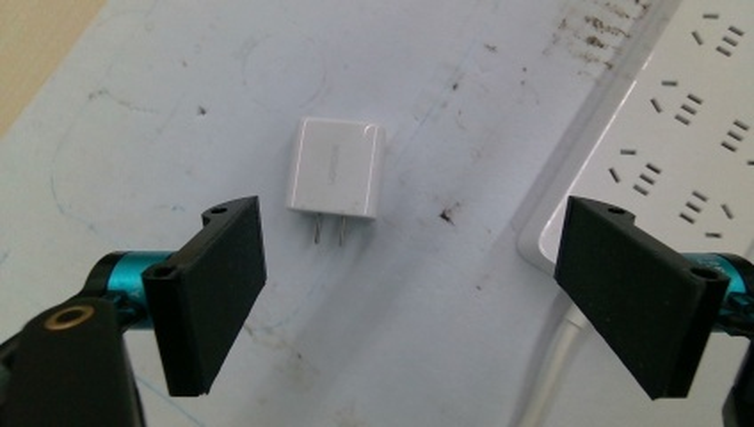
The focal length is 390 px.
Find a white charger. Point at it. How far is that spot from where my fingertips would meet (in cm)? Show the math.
Where the fingertips would meet: pixel (410, 239), depth ≈ 11.4 cm
White charger: pixel (338, 150), depth ≈ 19.5 cm
Ahead = object depth - fingertip depth = 19.5 - 11.4 = 8.1 cm
Right of the fingertips ≈ -2.9 cm
Down from the fingertips ≈ -3.9 cm
Total distance = √(ahead² + right² + down²) = √(8.1² + (-2.9)² + (-3.9)²) = 9.4 cm
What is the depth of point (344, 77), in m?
0.23
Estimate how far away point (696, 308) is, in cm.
6.5
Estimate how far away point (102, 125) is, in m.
0.23
